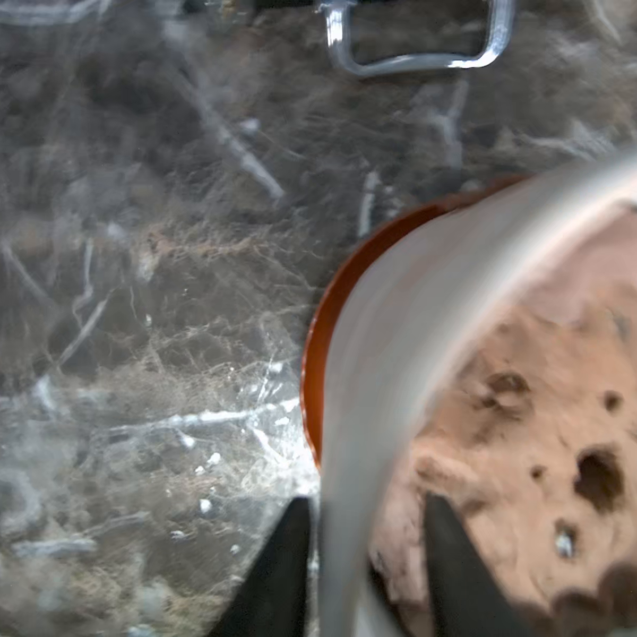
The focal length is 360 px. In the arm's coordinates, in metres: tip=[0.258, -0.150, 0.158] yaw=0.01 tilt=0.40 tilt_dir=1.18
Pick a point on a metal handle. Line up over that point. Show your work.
Metal handle: pixel (409, 62)
Where the gripper would land: (331, 366)
Offset right in the image ≈ 0.049 m
Offset up in the image ≈ 0.176 m
Image right, in the arm's axes = (cos(yaw), sin(yaw)) = (cos(0.01), sin(0.01)) = (1.000, 0.010)
Image up, in the arm's axes = (-sin(yaw), cos(yaw)) = (-0.010, 1.000)
Move = offset right × image right + offset up × image up = 0.049 × (1.000, 0.010) + 0.176 × (-0.010, 1.000) = (0.047, 0.176) m
New position = tip + move = (0.258, -0.150) + (0.047, 0.176) = (0.305, 0.026) m
Length of the move = √(0.047² + 0.176²) = 0.182 m
Lined up already (within 0.02 m)? 0.182 ≥ 0.02, so no
